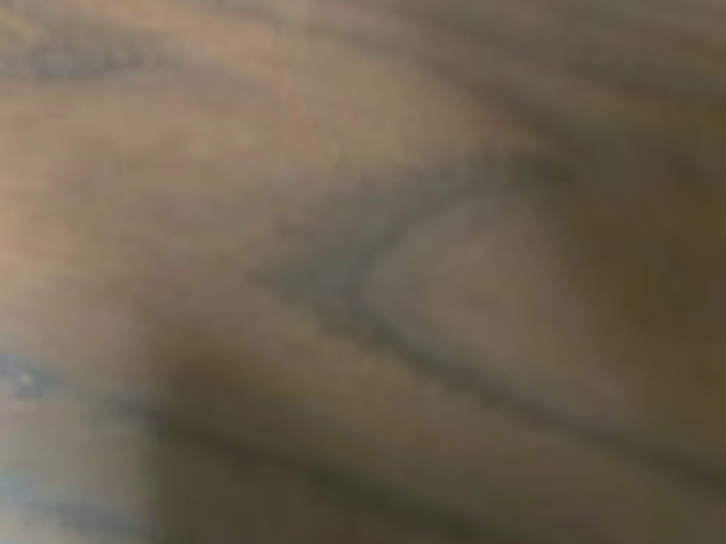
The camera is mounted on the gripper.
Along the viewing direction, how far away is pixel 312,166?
21.5 centimetres

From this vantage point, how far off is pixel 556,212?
22.0 centimetres

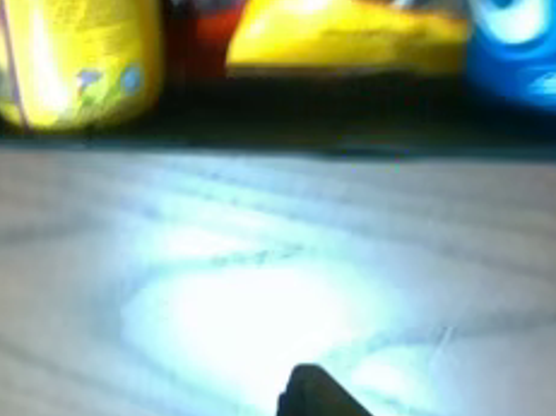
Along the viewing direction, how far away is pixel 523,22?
19.8 centimetres

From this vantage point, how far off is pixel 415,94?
24.0 centimetres

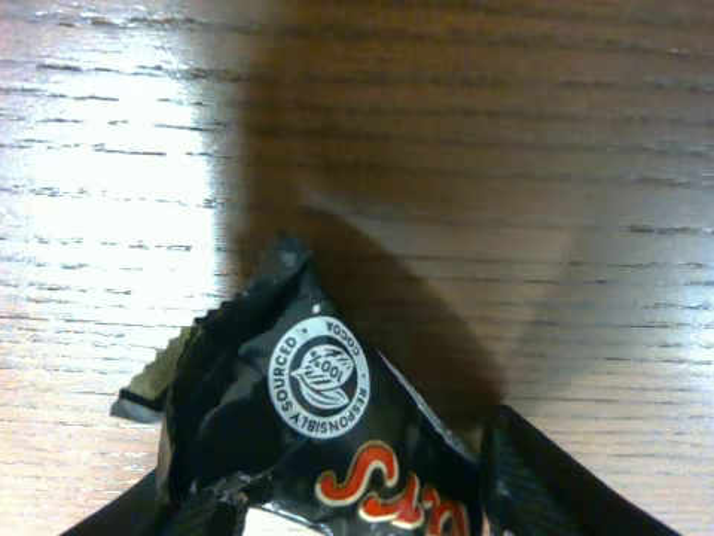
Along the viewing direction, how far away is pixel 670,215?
6.6 centimetres

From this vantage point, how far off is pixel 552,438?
9.9 centimetres

